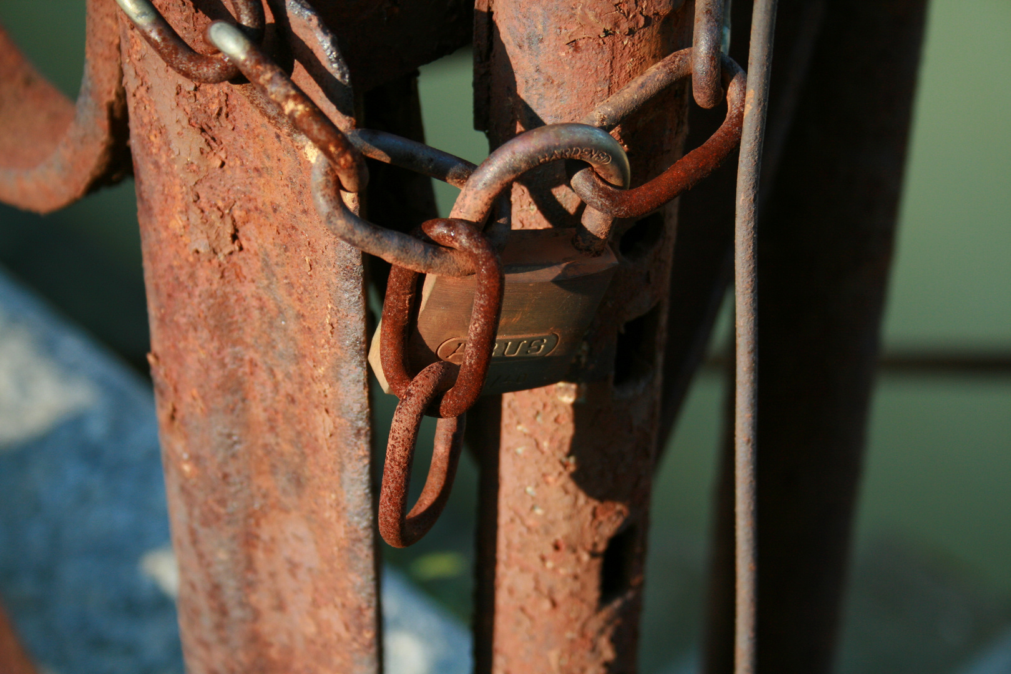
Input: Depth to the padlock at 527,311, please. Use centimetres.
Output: 26.1
